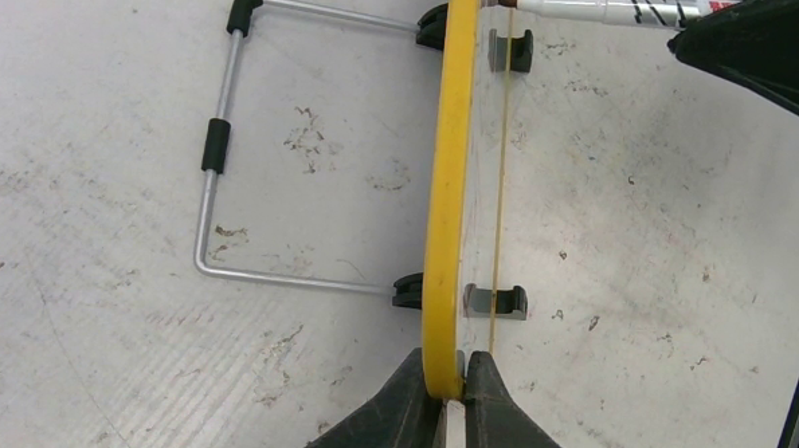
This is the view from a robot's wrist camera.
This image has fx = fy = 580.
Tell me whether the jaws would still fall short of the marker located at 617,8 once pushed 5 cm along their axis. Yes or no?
yes
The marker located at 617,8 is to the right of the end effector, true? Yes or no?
yes
